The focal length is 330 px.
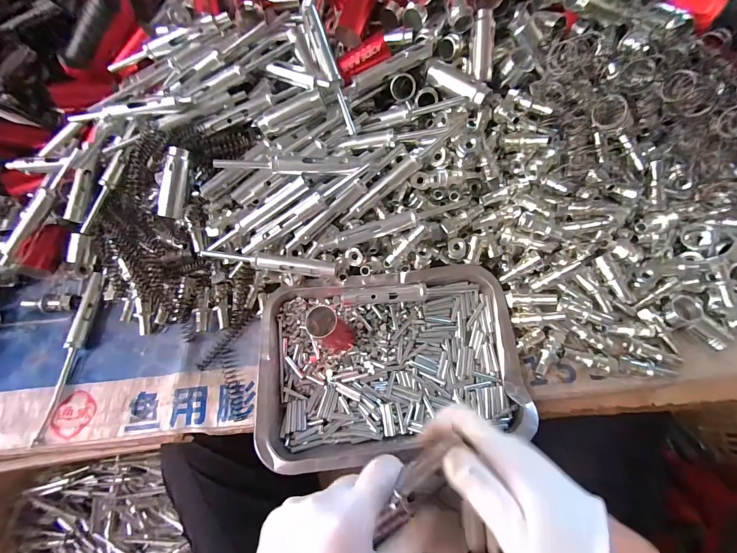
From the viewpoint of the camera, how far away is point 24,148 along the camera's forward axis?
45.2 centimetres

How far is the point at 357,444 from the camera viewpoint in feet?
1.006

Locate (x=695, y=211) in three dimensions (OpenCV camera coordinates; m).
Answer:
(0.346, -0.069, 0.355)

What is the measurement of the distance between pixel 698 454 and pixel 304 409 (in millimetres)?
858

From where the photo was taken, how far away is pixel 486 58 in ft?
1.155

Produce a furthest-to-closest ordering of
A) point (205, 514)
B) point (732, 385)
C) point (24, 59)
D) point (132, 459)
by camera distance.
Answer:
1. point (132, 459)
2. point (24, 59)
3. point (205, 514)
4. point (732, 385)

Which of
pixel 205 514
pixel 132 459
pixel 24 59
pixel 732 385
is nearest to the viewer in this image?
pixel 732 385

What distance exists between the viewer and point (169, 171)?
331 millimetres

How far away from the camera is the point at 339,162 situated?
0.329 m

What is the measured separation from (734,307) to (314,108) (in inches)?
18.88

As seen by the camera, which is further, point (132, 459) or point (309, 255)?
point (132, 459)

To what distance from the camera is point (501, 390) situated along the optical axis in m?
0.330

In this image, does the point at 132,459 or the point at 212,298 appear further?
the point at 132,459

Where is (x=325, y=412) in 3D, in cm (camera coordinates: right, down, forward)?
(-4.2, 13.1, 32.4)

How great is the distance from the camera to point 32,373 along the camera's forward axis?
0.370 m

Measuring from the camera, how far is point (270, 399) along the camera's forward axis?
317 mm

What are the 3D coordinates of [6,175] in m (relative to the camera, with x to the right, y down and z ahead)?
(-0.430, -0.120, 0.397)

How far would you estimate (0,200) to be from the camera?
42.7 cm

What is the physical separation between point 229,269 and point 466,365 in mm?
282

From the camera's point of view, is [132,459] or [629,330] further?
[132,459]

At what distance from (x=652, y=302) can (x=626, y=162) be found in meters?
0.152

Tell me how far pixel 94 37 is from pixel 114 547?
0.877 meters

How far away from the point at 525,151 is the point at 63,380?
544 mm
